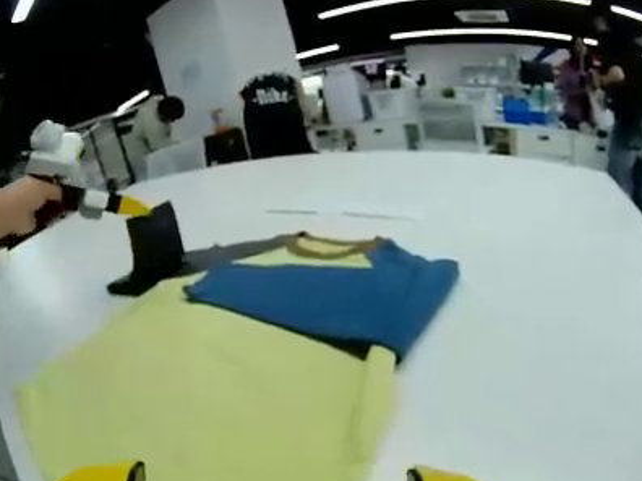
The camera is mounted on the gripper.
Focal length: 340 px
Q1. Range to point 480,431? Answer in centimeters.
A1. 16.7 centimeters.

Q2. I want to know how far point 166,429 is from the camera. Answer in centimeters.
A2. 20.0 centimeters.

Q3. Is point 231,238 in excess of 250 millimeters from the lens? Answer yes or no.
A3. Yes.

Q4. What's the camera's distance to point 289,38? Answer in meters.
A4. 3.395 meters.

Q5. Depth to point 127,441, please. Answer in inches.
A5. 7.5 inches.

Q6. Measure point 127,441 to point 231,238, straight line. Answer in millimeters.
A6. 399 millimeters.

